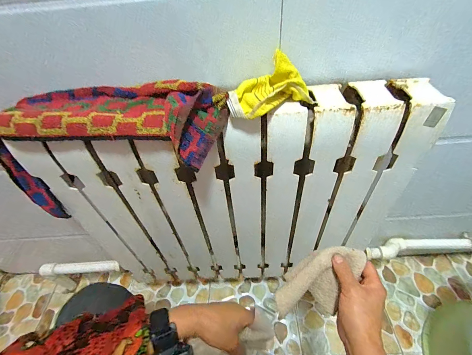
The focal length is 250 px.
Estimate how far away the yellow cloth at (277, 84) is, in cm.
35.5
